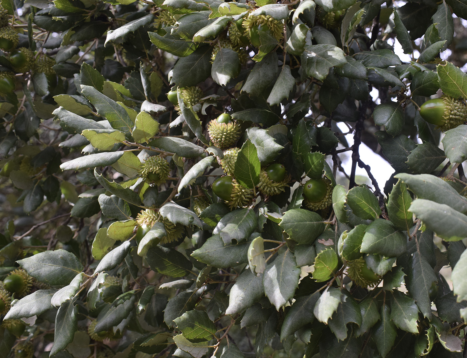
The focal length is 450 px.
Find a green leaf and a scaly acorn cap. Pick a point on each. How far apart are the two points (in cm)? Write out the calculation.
Green leaf: at (52, 267), depth ≈ 30.9 cm
Scaly acorn cap: at (265, 21), depth ≈ 26.1 cm
Offset in the image plane ≈ 21.0 cm
Depth offset = 30.9 − 26.1 = 4.8 cm
Total distance = √(offset in the image plane² + depth offset²) = √(21.0² + 4.8²) = 21.5 cm
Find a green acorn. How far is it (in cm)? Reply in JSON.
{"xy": [362, 273], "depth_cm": 24.9}
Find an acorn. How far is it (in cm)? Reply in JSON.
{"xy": [154, 170], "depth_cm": 28.8}
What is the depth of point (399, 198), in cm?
23.4
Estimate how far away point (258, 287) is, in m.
0.248
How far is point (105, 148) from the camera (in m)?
0.277
